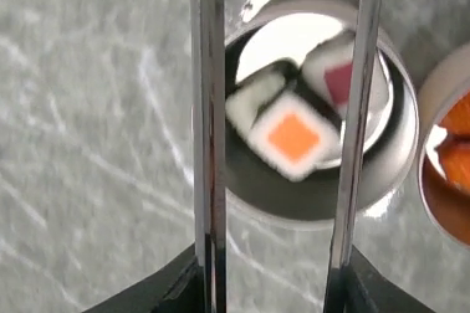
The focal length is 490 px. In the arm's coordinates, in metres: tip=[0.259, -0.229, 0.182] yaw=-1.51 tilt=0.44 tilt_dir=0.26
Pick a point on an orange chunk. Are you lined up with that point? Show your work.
Orange chunk: at (294, 139)
Spot straight below the gripper: (309, 123)
Error right in the picture ≈ -0.009 m
Error up in the picture ≈ -0.009 m
Picture right, in the arm's axes = (cos(yaw), sin(yaw)) = (cos(-1.51), sin(-1.51)) = (0.061, -0.998)
Picture up, in the arm's axes = (-sin(yaw), cos(yaw)) = (0.998, 0.061)
Move = error right × picture right + error up × picture up = -0.009 × (0.061, -0.998) + (-0.009) × (0.998, 0.061) = (-0.010, 0.008) m
Target = tip + move = (0.259, -0.229) + (-0.010, 0.008) = (0.249, -0.221) m
Length of the move = √((-0.010)² + 0.008²) = 0.013 m
Lined up (within 0.02 m)? 0.013 < 0.02, so yes
